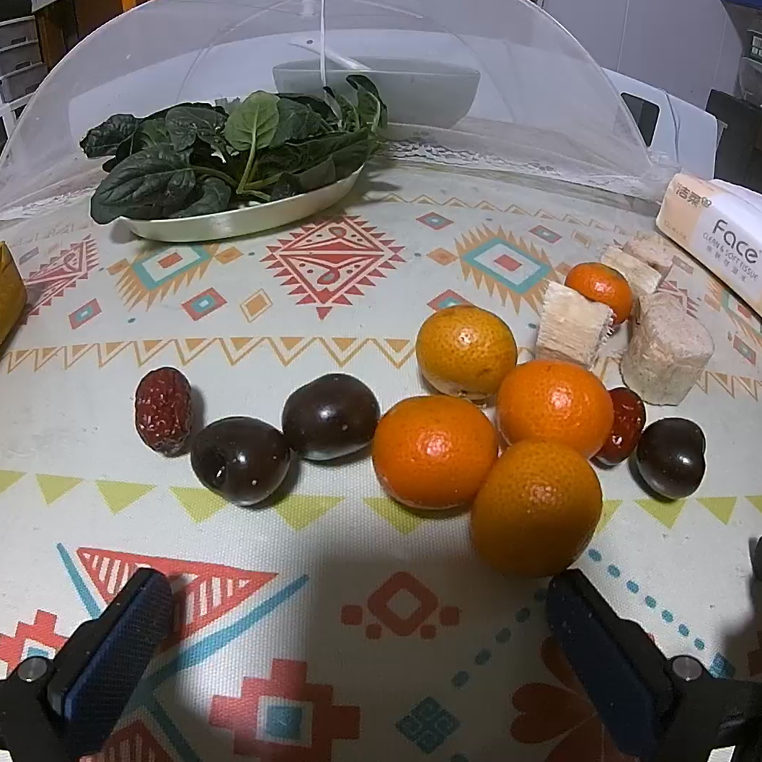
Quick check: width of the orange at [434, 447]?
3.2 cm
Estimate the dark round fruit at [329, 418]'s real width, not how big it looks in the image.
2.8 cm
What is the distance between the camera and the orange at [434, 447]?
10.7 cm
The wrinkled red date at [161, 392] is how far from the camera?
13.5 cm
